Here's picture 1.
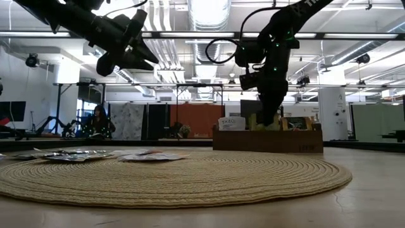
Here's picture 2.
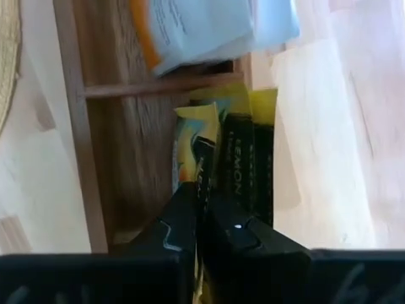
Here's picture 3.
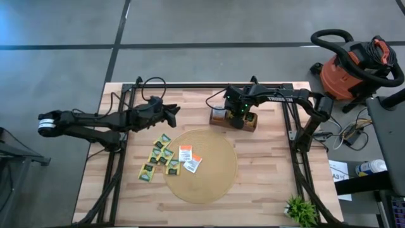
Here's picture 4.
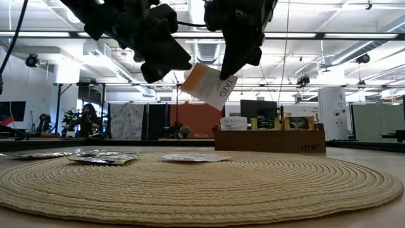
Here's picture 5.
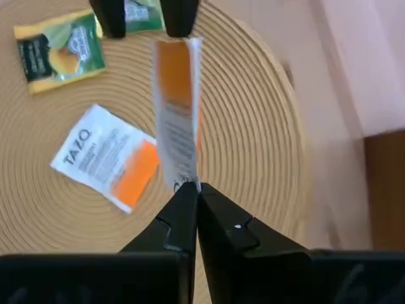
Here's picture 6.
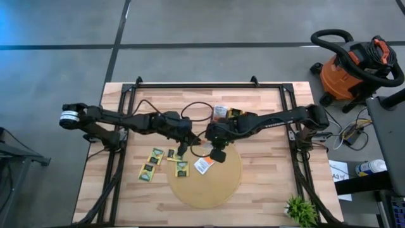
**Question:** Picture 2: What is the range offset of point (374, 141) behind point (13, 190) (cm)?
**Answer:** 2.9

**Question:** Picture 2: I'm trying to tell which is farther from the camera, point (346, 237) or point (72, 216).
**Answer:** point (346, 237)

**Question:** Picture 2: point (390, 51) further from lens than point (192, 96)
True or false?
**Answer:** true

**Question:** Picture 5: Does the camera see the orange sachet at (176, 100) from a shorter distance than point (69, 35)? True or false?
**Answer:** true

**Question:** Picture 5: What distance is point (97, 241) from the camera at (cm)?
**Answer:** 22.6

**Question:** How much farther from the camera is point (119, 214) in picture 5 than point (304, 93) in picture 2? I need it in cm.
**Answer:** 5.4

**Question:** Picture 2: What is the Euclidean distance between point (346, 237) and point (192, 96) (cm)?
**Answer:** 14.1

